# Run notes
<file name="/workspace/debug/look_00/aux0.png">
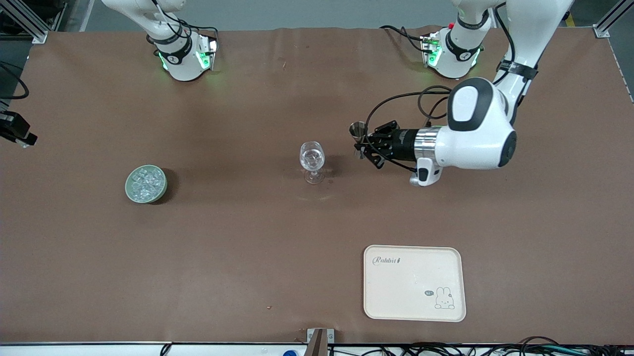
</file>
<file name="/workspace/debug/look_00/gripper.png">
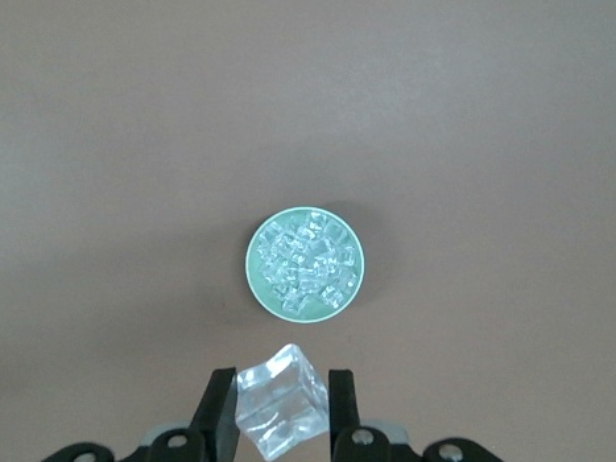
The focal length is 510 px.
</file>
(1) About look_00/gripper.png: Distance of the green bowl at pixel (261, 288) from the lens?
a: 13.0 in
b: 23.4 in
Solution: b
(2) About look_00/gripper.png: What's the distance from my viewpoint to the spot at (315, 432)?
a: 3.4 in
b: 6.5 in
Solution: b
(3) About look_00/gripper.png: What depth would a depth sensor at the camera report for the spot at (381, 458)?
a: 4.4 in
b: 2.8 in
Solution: a
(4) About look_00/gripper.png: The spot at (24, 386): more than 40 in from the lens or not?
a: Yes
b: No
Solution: b
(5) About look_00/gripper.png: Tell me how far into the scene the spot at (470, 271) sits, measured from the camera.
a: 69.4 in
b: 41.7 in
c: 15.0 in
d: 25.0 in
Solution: d
